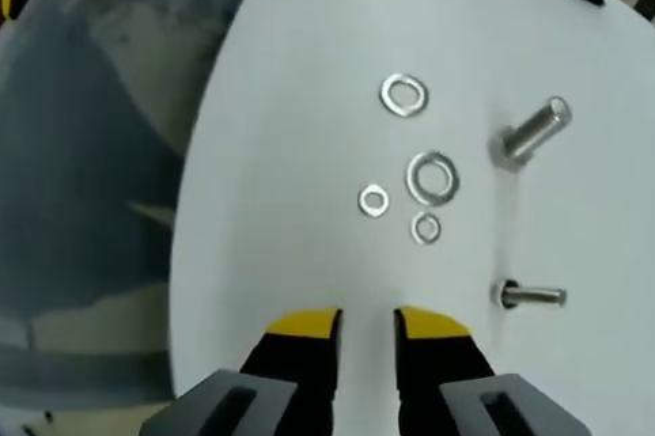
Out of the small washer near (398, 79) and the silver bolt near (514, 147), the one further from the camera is the small washer.
